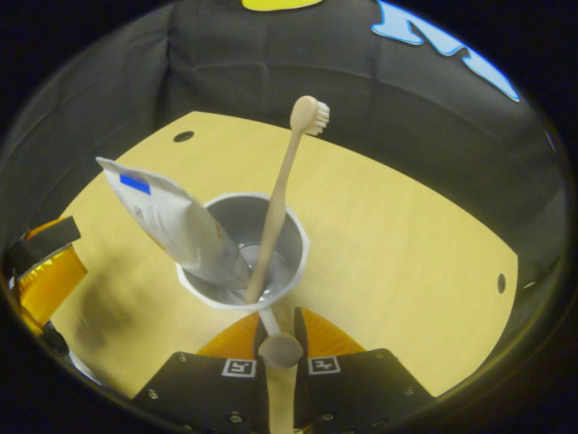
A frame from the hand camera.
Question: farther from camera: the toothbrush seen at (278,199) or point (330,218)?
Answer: Point (330,218).

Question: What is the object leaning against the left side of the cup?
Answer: A white tube, like toothpaste

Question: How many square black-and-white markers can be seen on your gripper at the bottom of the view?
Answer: Two

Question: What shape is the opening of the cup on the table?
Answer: The cup's opening is roughly round, with slightly angular edges.

